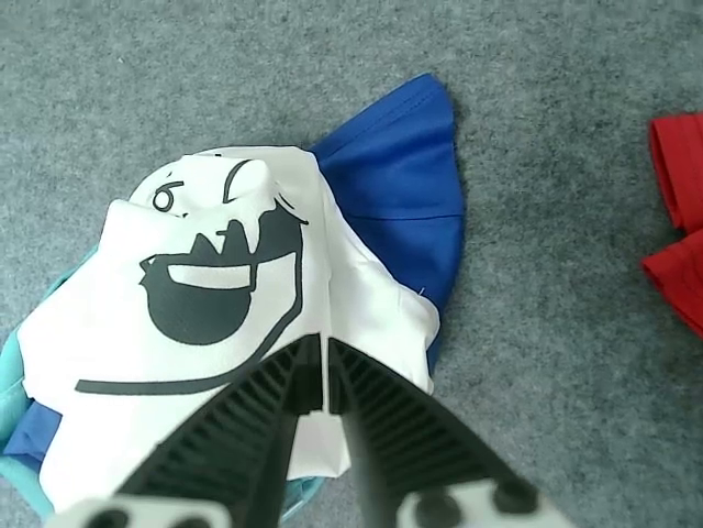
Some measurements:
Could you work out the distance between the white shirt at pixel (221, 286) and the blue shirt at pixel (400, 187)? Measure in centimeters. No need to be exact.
They're about 12 cm apart.
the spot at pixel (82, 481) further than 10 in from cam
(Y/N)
N
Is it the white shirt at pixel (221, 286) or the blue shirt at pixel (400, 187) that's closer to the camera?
The white shirt is in front.
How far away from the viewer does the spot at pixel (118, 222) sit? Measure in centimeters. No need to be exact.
About 23 cm.
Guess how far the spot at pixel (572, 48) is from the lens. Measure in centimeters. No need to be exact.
It's 27 cm away.
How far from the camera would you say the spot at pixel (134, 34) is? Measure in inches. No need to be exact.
Roughly 13 in.
